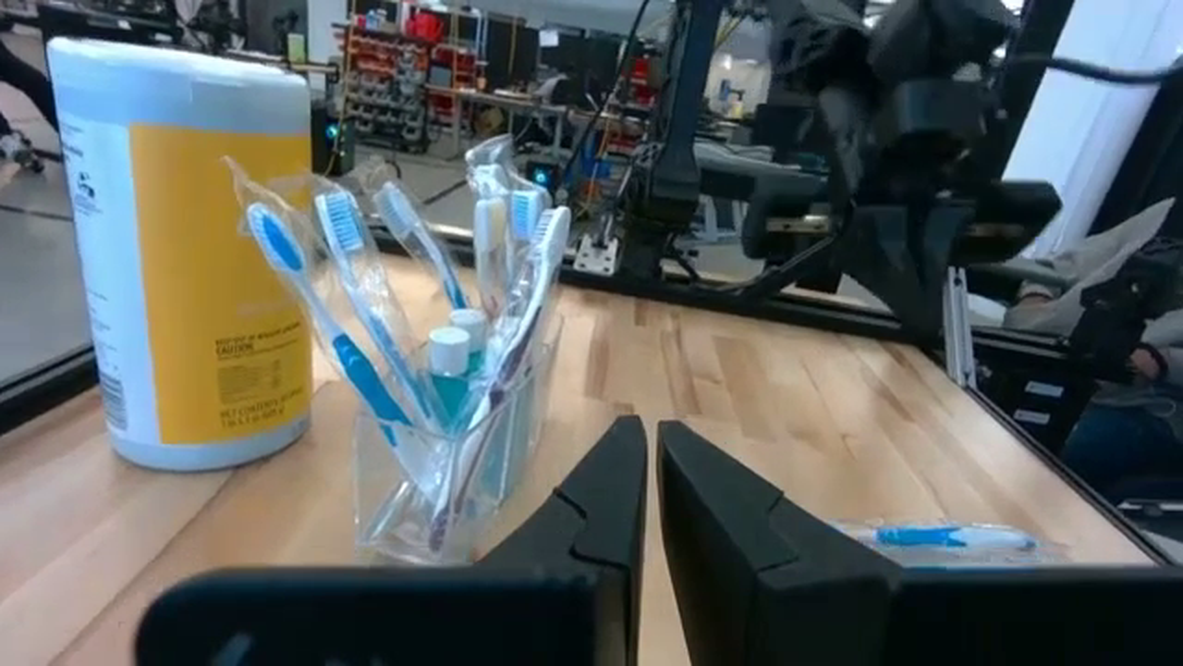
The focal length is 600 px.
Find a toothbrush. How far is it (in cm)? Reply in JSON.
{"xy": [396, 211], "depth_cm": 36.8}
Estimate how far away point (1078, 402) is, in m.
0.808
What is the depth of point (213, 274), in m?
0.315
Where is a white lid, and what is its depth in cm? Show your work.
Location: (450, 339)
Opposite edges: (449, 328), (449, 374)
Size in the image = 374 − 328 = 46 px
Actual size ≈ 2.7 cm
Distance from the camera = focal length × actual size / size in the image = 600 × 2.7 / 46 = 35.2 cm
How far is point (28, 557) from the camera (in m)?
0.288
